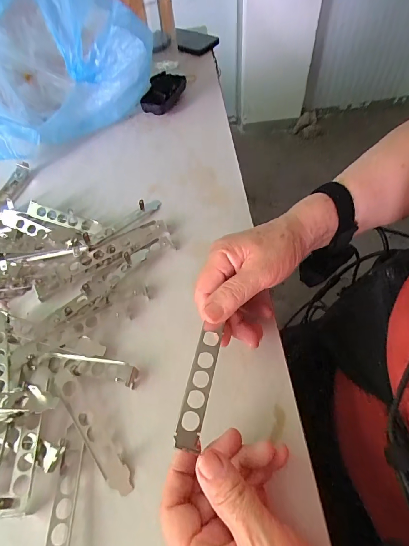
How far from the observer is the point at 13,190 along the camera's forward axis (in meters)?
0.475

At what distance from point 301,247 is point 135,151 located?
352mm

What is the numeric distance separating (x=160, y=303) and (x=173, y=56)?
0.591 meters

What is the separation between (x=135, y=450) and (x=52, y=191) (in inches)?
14.32

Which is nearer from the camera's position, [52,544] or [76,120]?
[52,544]

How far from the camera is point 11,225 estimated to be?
417mm

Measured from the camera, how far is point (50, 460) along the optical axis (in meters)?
0.260

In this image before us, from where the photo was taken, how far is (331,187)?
329 millimetres

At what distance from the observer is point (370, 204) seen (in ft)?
1.039

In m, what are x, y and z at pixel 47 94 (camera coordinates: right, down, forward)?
(-0.273, -0.309, 0.556)

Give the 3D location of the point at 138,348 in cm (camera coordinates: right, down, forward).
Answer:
(-6.7, 7.6, 32.2)

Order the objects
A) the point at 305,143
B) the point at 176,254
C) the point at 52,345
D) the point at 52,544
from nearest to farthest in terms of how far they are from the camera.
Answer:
the point at 52,544 < the point at 52,345 < the point at 176,254 < the point at 305,143

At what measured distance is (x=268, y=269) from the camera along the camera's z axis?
0.277 m

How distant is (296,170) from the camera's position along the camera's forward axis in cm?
159.2

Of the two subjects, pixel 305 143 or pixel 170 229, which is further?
pixel 305 143

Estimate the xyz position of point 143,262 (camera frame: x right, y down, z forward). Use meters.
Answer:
(-0.072, -0.013, 0.378)

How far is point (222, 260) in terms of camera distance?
11.37 inches

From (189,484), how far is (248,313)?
153mm

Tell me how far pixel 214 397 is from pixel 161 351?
70 millimetres

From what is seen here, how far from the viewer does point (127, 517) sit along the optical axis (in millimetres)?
245

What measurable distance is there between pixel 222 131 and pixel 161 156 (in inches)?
4.09

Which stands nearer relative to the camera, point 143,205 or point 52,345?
point 52,345

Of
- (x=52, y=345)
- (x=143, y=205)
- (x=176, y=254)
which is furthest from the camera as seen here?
(x=143, y=205)
